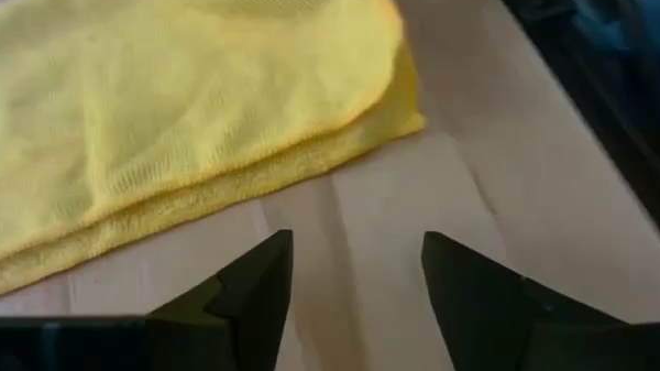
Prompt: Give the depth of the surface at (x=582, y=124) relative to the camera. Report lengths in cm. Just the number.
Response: 14.0

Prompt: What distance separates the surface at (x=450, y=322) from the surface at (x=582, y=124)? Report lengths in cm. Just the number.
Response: 10.7

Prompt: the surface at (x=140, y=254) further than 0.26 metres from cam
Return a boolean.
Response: False

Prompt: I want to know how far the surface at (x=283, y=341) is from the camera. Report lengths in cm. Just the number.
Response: 12.5

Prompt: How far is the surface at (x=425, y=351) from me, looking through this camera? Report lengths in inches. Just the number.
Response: 4.7

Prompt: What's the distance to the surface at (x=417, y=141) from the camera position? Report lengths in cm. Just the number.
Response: 14.6

